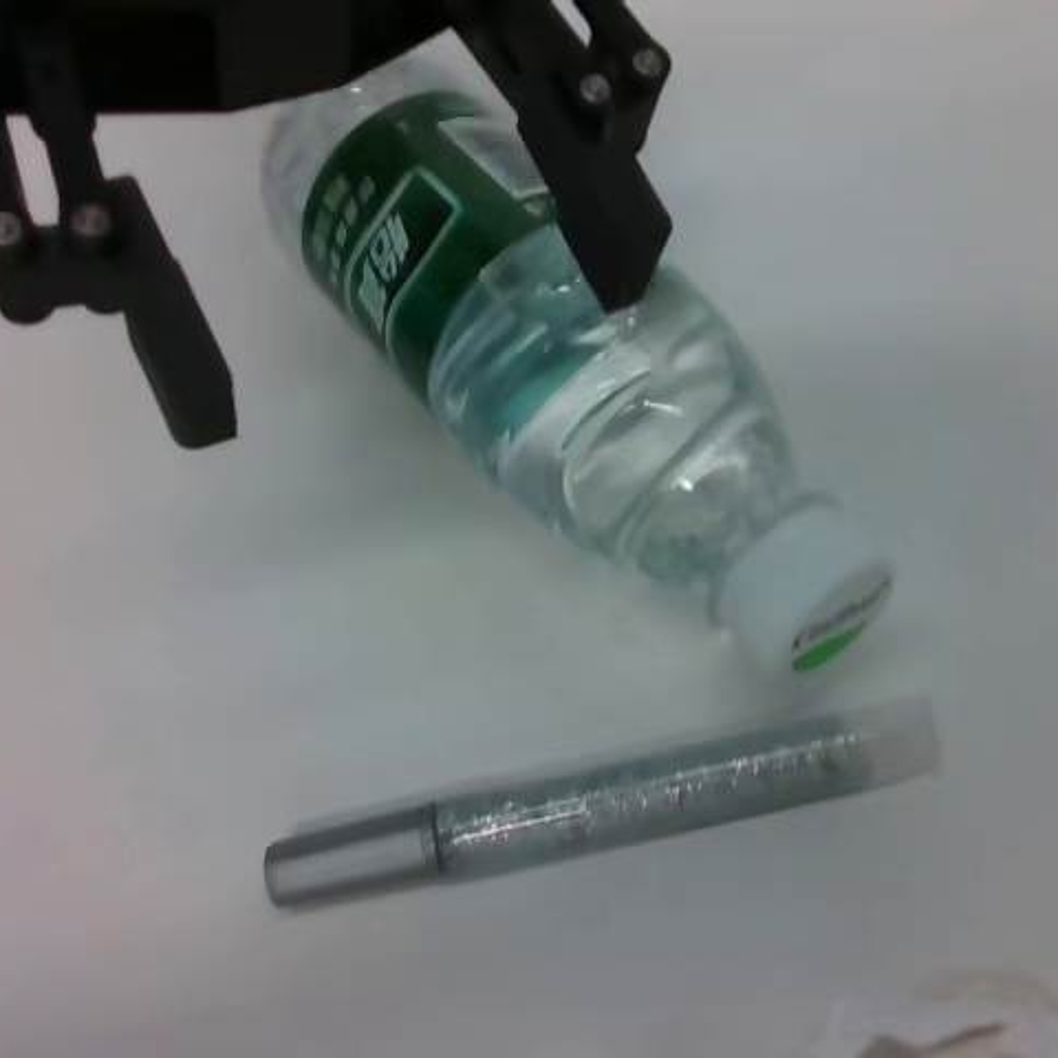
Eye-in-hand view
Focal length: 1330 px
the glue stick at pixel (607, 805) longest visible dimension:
13 cm
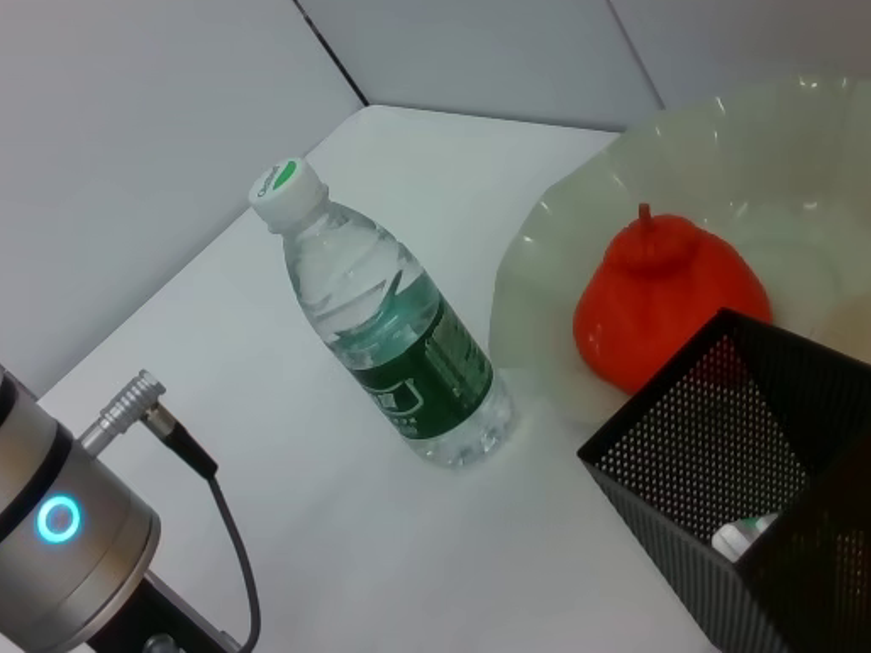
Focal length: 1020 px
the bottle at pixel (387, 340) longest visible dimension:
18 cm
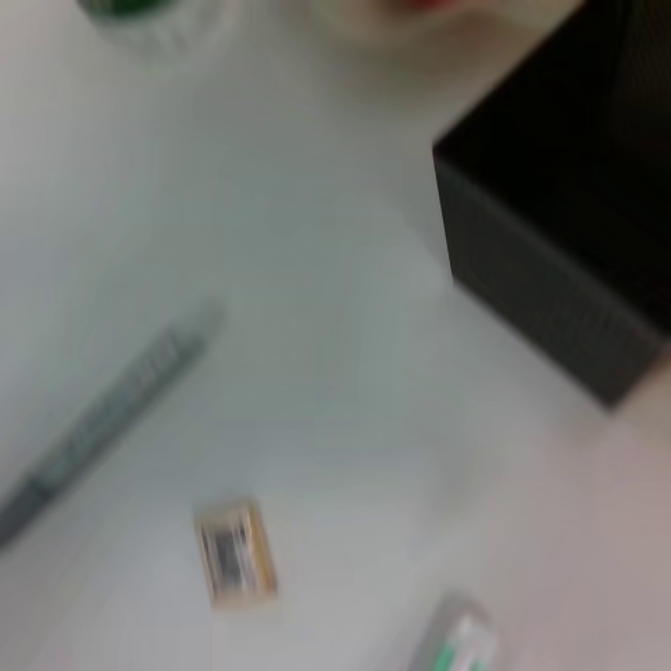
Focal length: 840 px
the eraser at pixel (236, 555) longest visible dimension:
4 cm
